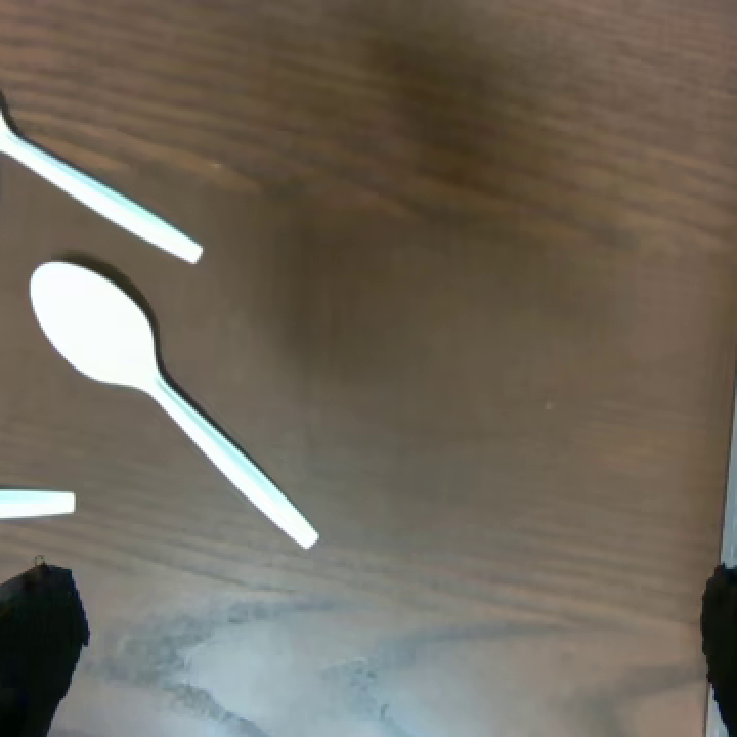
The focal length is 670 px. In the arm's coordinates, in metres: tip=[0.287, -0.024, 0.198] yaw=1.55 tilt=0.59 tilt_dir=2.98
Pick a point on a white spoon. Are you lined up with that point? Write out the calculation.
White spoon: at (95, 324)
Where the gripper would land: (338, 501)
Offset right in the image: about -0.111 m
Offset up in the image: about 0.078 m
Image right, in the arm's axes = (cos(yaw), sin(yaw)) = (cos(1.55), sin(1.55)) = (0.021, 1.000)
Image up, in the arm's axes = (-sin(yaw), cos(yaw)) = (-1.000, 0.021)
Move = offset right * image right + offset up * image up = -0.111 * (0.021, 1.000) + 0.078 * (-1.000, 0.021) = (-0.080, -0.109) m
Target = tip + move = (0.287, -0.024) + (-0.080, -0.109) = (0.207, -0.133) m
Length of the move = sqrt((-0.080)^2 + (-0.109)^2) = 0.135 m
Lined up (within 0.02 m)? 0.135 >= 0.02, so no
